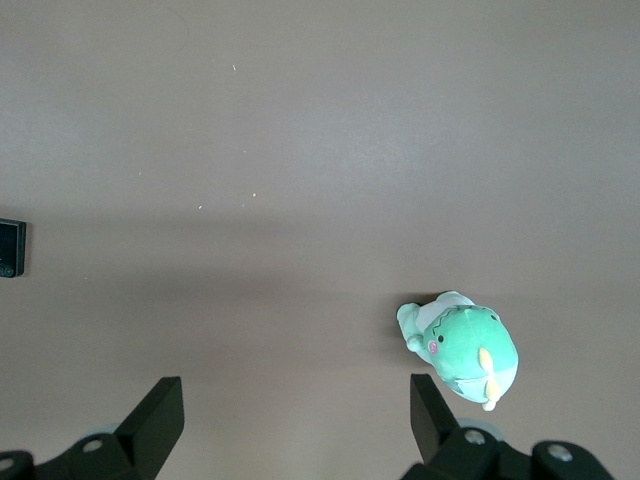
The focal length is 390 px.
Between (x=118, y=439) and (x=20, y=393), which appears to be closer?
(x=118, y=439)

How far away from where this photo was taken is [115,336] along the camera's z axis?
59.6 cm

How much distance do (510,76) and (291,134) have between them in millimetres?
326

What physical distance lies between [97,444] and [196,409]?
0.577m

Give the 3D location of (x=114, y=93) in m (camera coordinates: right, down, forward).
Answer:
(-0.292, -0.208, 0.539)

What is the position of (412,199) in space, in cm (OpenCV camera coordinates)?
(13.4, -6.3, 57.7)

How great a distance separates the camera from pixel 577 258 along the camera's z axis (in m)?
0.599

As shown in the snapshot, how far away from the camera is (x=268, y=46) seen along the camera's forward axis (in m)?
0.536

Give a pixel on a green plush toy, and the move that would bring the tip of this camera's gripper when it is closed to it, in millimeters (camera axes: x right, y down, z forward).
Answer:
(459,347), offset (165, 59, 270)

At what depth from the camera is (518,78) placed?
0.553 meters

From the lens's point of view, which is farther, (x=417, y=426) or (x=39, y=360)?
(x=39, y=360)

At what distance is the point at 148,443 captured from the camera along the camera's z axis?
4.74 inches

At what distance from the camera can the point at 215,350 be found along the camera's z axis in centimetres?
60.5

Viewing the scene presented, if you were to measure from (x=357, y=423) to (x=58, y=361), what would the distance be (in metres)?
0.485

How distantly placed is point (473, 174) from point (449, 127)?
0.257 feet

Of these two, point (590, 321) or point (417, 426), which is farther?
point (590, 321)

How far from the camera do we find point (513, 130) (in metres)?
0.564

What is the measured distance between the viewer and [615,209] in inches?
23.16
